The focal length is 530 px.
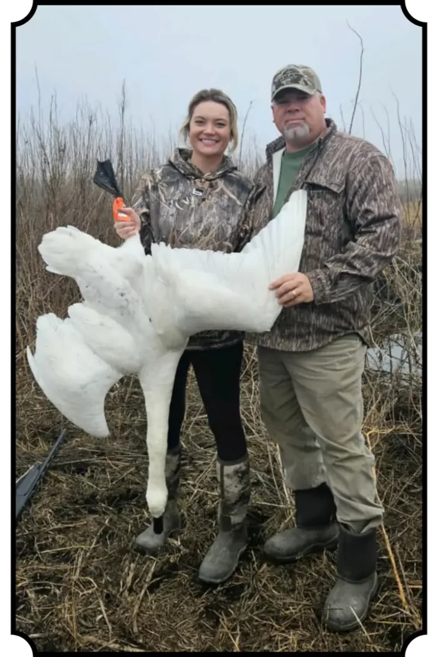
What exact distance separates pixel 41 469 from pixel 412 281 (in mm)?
2746

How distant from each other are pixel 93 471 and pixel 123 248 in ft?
6.35

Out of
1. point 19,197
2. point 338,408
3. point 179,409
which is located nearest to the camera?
point 338,408

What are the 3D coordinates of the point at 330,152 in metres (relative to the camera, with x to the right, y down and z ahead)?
(0.43, -0.67, 2.01)

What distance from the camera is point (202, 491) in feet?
10.3

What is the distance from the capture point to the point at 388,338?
3652 millimetres

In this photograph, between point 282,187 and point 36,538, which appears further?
point 36,538

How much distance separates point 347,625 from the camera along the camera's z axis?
2.19 meters

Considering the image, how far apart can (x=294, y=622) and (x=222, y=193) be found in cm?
187

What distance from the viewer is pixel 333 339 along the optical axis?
82.9 inches

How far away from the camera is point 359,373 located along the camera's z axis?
7.11 feet

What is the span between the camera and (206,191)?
2.19 m

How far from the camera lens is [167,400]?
2117mm

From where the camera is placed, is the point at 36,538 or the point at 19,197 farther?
the point at 19,197

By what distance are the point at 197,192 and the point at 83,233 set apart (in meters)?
0.52

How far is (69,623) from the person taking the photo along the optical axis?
2.29 meters

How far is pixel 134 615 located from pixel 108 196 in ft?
10.3

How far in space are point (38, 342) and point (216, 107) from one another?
117 centimetres

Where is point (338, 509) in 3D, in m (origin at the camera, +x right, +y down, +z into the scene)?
(0.50, 0.77, 2.23)

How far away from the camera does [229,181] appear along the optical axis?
224cm

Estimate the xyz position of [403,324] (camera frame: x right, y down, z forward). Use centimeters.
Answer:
(132, -3, 375)

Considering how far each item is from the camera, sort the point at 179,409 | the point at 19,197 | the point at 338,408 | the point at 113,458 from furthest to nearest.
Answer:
the point at 19,197 > the point at 113,458 > the point at 179,409 > the point at 338,408

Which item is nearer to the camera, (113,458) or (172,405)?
(172,405)
